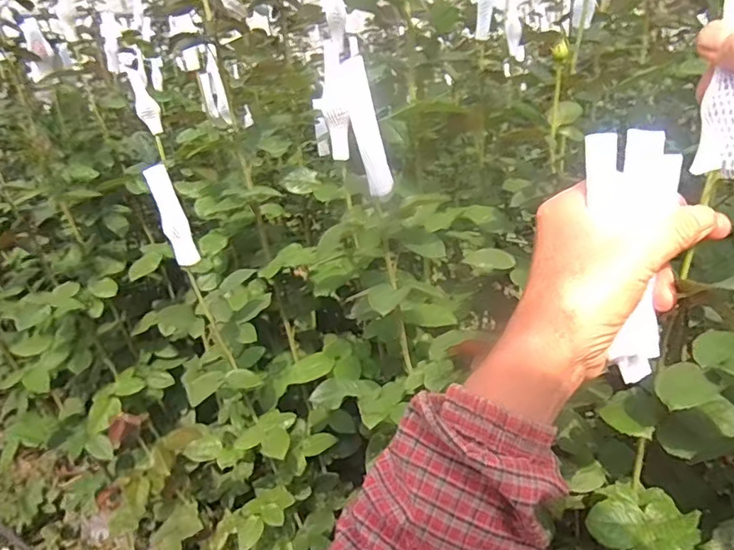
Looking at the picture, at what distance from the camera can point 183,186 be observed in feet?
2.778

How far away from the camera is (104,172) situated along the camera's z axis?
946 mm

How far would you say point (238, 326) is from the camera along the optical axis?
0.634m

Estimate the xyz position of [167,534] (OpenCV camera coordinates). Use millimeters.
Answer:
(-281, 367, 782)

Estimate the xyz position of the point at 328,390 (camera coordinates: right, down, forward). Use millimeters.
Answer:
(-35, 108, 514)

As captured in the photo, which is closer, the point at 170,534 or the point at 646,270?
the point at 646,270

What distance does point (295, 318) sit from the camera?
2.726 feet

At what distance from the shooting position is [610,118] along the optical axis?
2.429ft

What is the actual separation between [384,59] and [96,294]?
1.743 ft

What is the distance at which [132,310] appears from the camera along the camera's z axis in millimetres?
1048

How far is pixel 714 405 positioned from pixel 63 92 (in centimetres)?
108.5

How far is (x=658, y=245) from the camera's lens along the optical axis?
278 millimetres

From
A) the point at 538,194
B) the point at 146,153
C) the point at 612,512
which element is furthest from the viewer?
the point at 146,153

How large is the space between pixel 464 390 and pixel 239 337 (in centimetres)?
38.8

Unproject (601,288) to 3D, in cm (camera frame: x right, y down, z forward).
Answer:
(11.7, 0.7, 27.0)

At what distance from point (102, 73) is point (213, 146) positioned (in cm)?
39.5

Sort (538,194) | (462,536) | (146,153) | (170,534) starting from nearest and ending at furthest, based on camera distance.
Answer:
(462,536) → (538,194) → (170,534) → (146,153)

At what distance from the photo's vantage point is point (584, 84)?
0.764m

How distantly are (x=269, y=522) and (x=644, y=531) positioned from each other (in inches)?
19.26

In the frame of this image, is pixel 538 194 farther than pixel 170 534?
No

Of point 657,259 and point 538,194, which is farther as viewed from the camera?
point 538,194

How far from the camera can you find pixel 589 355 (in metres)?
0.277

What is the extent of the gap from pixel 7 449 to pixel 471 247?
1750mm
